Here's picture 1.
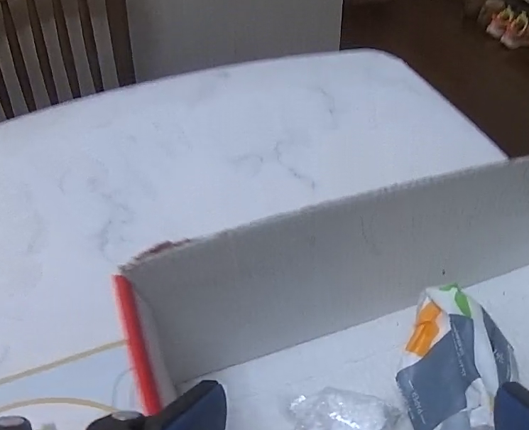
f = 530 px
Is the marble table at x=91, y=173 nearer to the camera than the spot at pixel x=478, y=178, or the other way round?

The spot at pixel x=478, y=178

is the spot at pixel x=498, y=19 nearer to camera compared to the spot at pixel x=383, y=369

No

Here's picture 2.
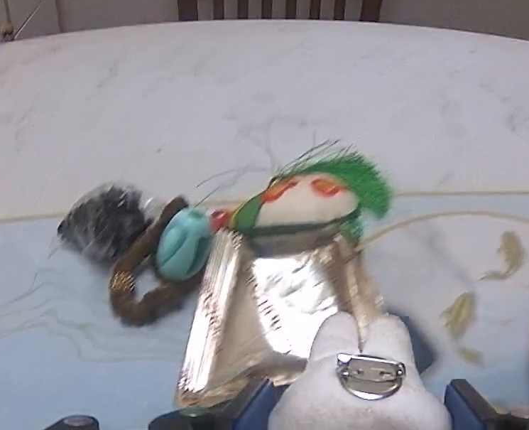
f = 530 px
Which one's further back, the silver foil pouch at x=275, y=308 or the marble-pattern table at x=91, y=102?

The marble-pattern table

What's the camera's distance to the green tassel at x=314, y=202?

27.8 cm

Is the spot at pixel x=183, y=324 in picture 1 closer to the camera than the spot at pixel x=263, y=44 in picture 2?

Yes

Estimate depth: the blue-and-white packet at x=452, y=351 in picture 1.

25.1 cm

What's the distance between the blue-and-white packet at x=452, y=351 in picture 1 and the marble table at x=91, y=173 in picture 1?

32.9 cm

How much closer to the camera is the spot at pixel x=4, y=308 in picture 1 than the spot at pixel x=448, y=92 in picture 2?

11.2 cm

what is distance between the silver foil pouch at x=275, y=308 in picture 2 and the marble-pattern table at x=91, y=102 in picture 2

29.8 cm

